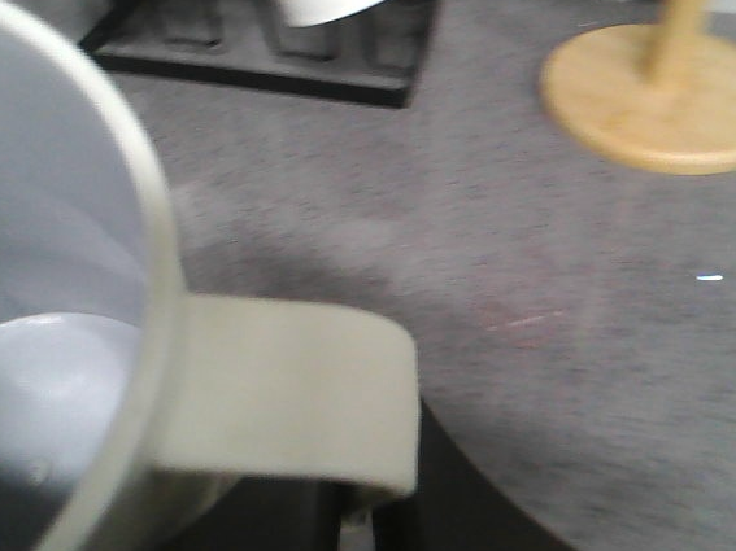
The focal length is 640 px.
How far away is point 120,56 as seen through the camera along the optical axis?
435 millimetres

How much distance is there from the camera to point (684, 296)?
29.2 cm

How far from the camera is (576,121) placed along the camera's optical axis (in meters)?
0.361

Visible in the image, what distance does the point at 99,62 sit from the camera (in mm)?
435

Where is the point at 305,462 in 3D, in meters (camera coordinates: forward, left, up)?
(0.072, 0.007, -0.021)

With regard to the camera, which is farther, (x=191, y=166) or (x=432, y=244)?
(x=191, y=166)

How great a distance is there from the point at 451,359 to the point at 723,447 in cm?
10.7

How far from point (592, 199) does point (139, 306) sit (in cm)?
25.3

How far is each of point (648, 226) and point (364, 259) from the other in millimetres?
142

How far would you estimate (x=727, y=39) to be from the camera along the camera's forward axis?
42.0cm

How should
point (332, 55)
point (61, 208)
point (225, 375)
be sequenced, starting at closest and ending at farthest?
point (225, 375) < point (61, 208) < point (332, 55)

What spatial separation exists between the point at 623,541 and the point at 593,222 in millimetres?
155

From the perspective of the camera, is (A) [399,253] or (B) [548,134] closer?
(A) [399,253]

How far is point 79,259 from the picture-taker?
5.55 inches

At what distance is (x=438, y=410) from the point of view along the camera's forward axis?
0.261 meters

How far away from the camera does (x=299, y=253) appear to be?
1.046 feet

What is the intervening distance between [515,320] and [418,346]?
46 mm

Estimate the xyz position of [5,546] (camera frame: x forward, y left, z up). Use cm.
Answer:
(14.3, 8.0, -6.0)

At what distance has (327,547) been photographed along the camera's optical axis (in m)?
0.065

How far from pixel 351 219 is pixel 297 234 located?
0.029 m

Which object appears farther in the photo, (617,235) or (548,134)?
(548,134)

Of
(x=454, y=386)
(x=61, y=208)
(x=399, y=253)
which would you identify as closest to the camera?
(x=61, y=208)

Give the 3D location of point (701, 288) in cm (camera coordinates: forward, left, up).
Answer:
(29.5, -15.1, -0.6)
